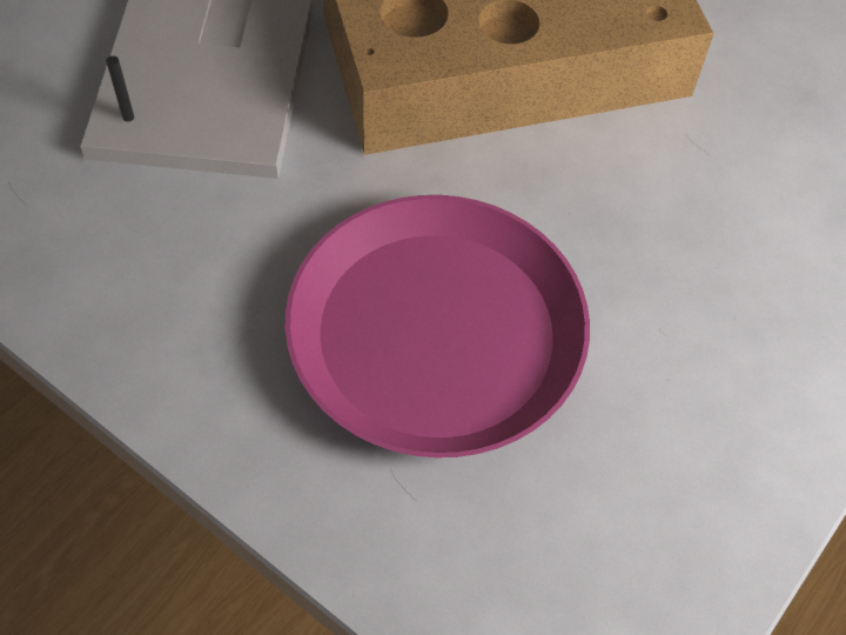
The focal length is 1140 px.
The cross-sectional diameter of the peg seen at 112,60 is 0.7 centimeters.
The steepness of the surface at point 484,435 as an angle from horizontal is 42 deg.
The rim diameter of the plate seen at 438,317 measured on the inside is 16.0 centimeters.
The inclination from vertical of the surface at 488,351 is 90 deg.
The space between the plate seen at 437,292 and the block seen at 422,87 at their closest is 5.1 centimeters.
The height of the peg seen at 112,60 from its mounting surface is 4.9 centimeters.
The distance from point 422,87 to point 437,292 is 12.0 centimeters.
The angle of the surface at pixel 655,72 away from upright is 0 deg.
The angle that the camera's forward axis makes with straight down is 31 deg.
